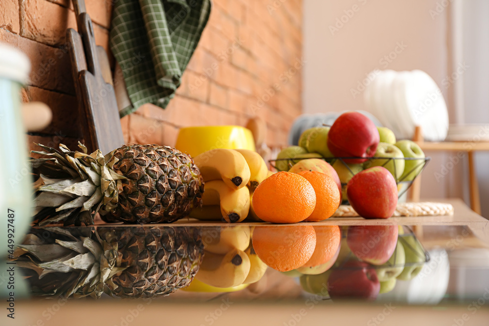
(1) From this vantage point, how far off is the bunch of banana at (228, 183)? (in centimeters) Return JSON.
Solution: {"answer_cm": 84.7}
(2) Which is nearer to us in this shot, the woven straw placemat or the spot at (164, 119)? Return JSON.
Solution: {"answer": "woven straw placemat"}
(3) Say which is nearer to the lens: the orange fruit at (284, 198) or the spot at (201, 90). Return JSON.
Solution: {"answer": "orange fruit at (284, 198)"}
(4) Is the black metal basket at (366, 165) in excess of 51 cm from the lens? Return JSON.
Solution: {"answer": true}
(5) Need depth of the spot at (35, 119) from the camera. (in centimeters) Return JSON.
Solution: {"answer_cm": 86.3}
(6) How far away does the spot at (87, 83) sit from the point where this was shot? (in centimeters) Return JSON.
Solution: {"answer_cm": 87.5}
